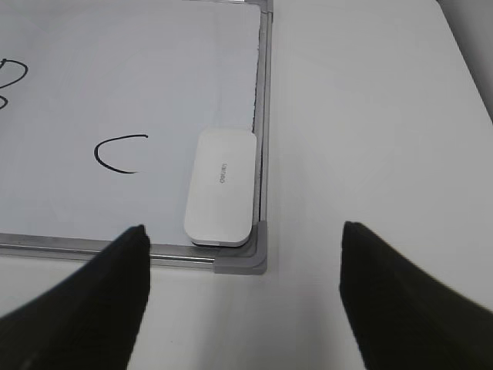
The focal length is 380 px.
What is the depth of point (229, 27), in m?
0.558
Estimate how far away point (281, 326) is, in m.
0.316
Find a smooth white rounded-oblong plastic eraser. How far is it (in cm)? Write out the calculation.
Position in the image: (219, 204)
Edges: (189, 185), (253, 189)
Size in the image = sqrt((253 - 189)^2 + (189 - 185)^2) = 64 px
Real size ≈ 6.3 cm
Distance from the camera = focal length * real size / size in the image = 380 * 6.3 / 64 = 37.4 cm
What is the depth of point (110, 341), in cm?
8.9
